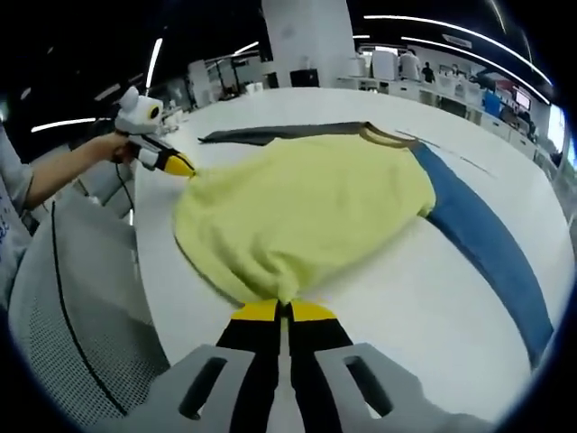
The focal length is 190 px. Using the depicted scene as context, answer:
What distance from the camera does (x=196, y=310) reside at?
152 millimetres

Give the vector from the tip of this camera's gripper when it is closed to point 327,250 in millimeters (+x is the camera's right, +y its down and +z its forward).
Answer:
(25, -27, 32)

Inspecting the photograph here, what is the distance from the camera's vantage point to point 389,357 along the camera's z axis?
0.10m

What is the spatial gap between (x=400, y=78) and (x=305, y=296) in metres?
3.03

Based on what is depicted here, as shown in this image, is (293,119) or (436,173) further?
(293,119)

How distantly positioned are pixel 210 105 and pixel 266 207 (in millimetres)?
1652

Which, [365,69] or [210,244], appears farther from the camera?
[365,69]

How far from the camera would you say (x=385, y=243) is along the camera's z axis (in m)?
0.17

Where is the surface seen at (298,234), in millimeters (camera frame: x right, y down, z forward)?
(13, 16, 178)

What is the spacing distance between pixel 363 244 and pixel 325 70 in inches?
114.72

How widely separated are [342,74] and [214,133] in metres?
2.81

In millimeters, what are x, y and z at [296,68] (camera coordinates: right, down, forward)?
(167, -2334, 2310)

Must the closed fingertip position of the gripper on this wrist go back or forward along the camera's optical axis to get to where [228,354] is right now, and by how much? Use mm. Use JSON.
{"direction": "back", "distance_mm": 72}

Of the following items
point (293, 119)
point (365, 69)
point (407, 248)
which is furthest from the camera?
point (365, 69)

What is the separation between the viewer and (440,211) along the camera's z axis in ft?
0.58

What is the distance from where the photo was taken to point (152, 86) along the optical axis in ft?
12.29

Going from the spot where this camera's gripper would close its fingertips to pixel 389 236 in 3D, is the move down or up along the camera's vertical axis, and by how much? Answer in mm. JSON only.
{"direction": "up", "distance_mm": 36}

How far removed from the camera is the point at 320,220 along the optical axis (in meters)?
0.19

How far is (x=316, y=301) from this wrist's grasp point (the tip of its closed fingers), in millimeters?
29

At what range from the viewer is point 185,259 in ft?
0.66

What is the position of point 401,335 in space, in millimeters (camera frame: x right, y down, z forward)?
(91, 92, 107)

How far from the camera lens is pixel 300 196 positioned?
0.23m

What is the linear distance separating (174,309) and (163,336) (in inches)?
1.30

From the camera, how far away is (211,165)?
14.65 inches

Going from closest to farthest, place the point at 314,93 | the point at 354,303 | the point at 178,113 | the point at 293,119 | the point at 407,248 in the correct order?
the point at 354,303 → the point at 407,248 → the point at 293,119 → the point at 314,93 → the point at 178,113

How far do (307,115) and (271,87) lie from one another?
3349 mm
